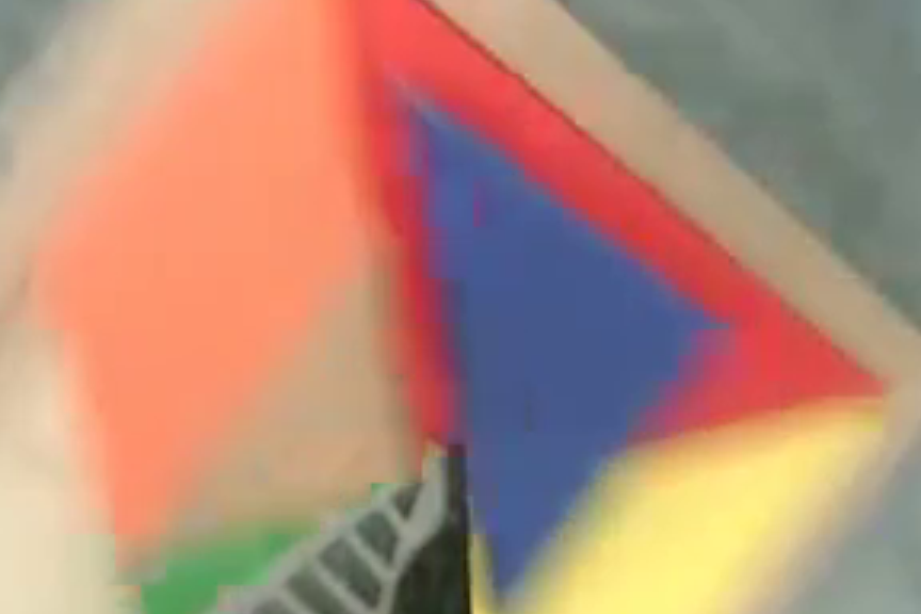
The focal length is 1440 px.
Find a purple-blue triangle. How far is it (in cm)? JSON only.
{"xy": [567, 330], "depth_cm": 18.8}
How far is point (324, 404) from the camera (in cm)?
17.8
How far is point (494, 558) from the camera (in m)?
0.195
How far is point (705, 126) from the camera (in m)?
0.189
